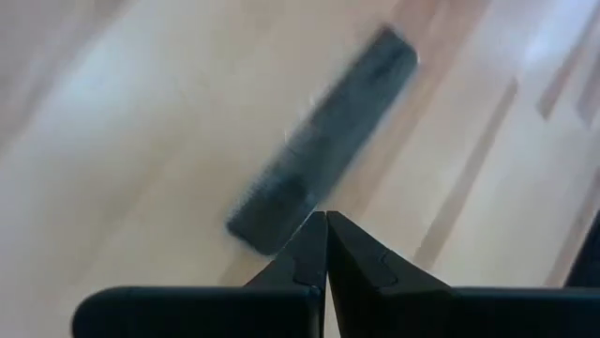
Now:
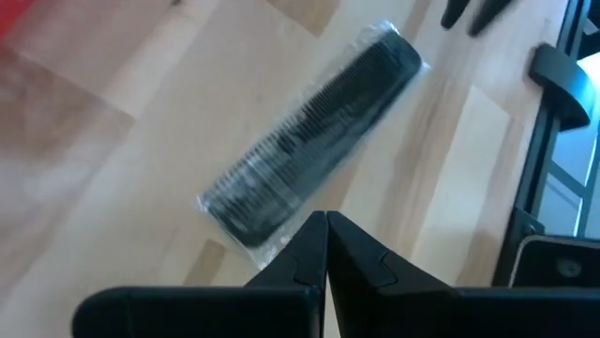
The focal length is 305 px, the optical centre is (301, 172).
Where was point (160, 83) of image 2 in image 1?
out of view
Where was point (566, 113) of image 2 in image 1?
out of view
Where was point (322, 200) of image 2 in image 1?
[559, 72]
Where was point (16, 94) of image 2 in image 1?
out of view
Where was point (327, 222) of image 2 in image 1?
on the gripper
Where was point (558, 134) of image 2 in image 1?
out of view
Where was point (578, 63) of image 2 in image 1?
out of view
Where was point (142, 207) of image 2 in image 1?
[490, 49]
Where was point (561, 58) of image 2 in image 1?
out of view
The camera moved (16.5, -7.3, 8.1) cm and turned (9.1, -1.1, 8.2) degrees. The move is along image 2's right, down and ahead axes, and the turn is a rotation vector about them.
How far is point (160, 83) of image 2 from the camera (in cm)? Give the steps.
In image 1: out of view, so can't triangulate
Depth ≈ 11.5 cm
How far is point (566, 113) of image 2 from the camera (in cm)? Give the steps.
In image 1: out of view, so can't triangulate
Depth ≈ 20.2 cm
